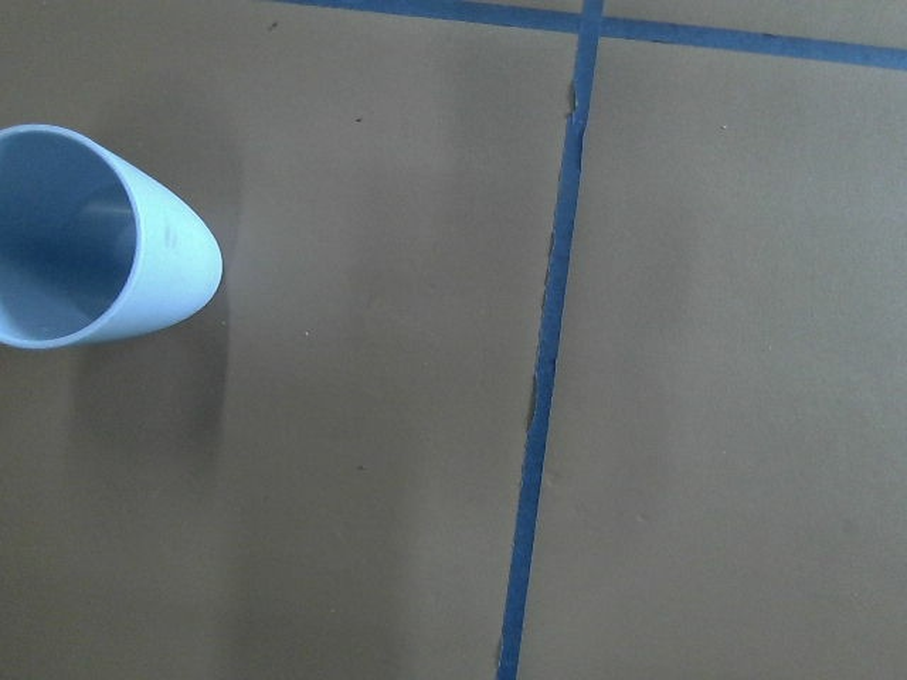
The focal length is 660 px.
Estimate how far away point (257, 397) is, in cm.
33.6
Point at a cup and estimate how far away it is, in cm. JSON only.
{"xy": [108, 258], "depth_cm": 32.2}
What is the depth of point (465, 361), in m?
0.332
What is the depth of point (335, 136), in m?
0.333
